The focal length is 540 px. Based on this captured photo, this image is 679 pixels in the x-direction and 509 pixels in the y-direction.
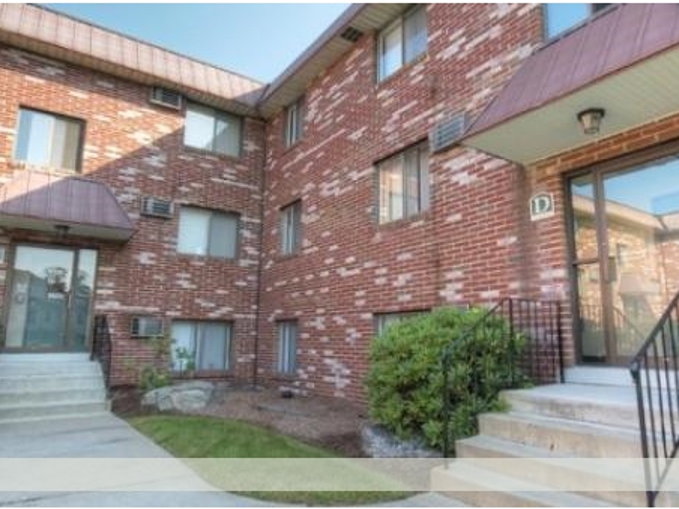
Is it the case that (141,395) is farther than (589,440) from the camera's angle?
Yes

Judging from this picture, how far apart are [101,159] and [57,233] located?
1.71 m

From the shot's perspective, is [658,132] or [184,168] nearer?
[658,132]

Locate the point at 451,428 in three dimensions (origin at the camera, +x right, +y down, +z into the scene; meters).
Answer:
(1.04, 1.62, 5.08)

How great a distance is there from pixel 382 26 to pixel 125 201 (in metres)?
6.01

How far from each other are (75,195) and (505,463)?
8.68 metres

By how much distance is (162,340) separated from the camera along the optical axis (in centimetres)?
1079

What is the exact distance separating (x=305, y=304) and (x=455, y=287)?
12.9ft

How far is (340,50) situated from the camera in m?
10.3

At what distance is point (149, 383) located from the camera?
977 cm

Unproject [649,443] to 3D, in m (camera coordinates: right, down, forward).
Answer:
(2.16, 1.32, 3.83)

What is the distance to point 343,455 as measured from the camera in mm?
5654

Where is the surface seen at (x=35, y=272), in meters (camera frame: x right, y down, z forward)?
(-5.65, 0.33, 10.01)

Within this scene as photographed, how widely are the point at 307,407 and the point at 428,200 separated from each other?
12.1ft

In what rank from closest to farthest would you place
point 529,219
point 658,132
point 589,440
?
point 589,440 < point 658,132 < point 529,219

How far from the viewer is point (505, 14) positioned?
276 inches

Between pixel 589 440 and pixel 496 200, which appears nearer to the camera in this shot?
pixel 589 440

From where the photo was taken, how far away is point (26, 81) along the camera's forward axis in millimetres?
10253

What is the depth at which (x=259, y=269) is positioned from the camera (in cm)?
1248

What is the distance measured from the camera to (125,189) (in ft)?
35.9

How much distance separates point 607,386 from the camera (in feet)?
17.5

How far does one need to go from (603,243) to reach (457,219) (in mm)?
1992

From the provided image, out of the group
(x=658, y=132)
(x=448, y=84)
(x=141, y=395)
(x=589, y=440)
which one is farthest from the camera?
(x=141, y=395)
